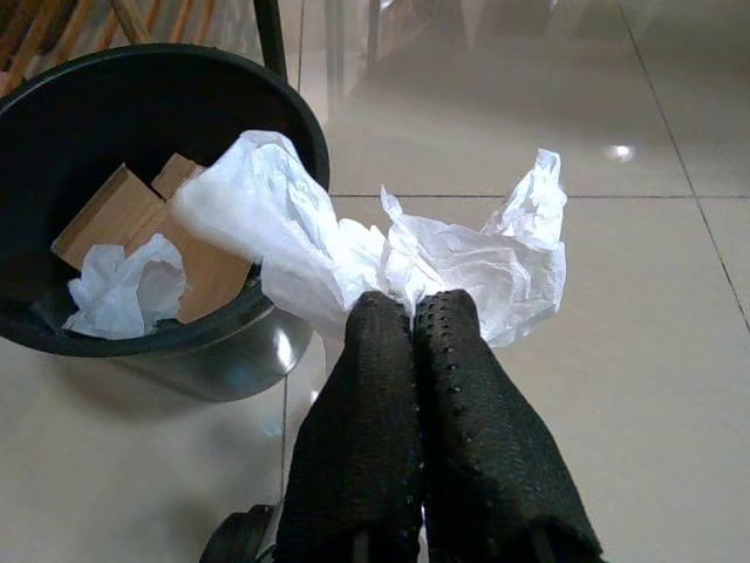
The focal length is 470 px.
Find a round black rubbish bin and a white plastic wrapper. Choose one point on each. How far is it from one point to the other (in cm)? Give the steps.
Round black rubbish bin: at (136, 104), depth ≈ 39.0 cm
White plastic wrapper: at (121, 293), depth ≈ 36.1 cm
Difference across the image ≈ 15.6 cm
Depth difference = 39.0 - 36.1 = 2.9 cm
Total distance = √(difference across the image² + depth difference²) = √(15.6² + 2.9²) = 15.9 cm
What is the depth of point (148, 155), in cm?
42.7
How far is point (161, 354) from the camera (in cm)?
27.4
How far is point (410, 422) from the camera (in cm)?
5.9
